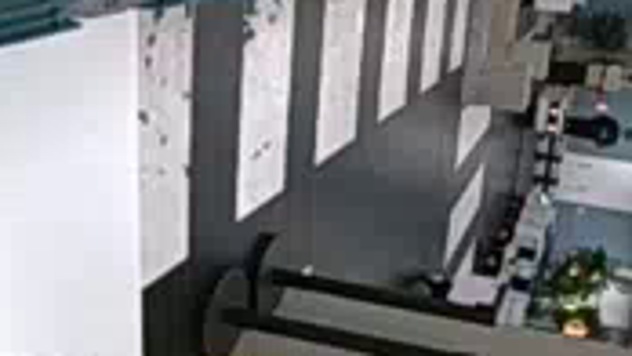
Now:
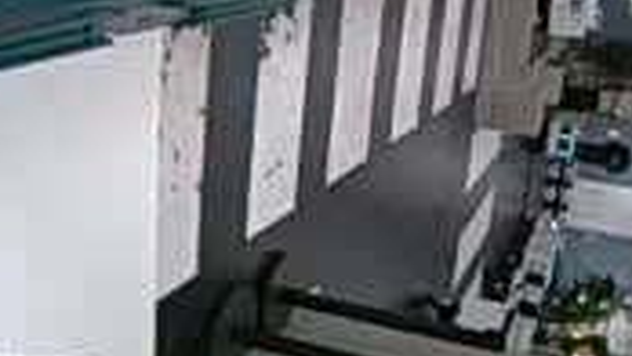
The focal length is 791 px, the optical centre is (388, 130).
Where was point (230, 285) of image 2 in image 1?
[221, 268]
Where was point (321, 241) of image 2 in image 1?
[311, 222]
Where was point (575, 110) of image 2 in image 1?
[563, 85]
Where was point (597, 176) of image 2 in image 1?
[587, 149]
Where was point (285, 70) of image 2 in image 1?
[270, 52]
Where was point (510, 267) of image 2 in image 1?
[501, 242]
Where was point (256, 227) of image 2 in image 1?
[245, 209]
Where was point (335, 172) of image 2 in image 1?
[324, 153]
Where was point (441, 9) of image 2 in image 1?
out of view
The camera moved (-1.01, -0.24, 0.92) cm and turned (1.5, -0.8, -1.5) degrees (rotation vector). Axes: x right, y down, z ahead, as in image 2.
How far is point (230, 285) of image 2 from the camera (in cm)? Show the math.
Match in image 1: (221, 268)
Lens distortion: small
Without the rotation = (221, 268) rotated by (-1.5, 0.8, 1.5) degrees = (228, 285)
Shift in x = 228 − 230 = -2 px, too small to triangulate
Depth by eye ≈ 262.8 cm
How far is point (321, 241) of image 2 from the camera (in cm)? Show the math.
Match in image 1: (311, 222)
Lens distortion: small
Without the rotation = (311, 222) rotated by (-1.5, 0.8, 1.5) degrees = (319, 241)
Shift in x = 319 − 321 = -2 px, too small to triangulate
Depth by eye ≈ 346.0 cm
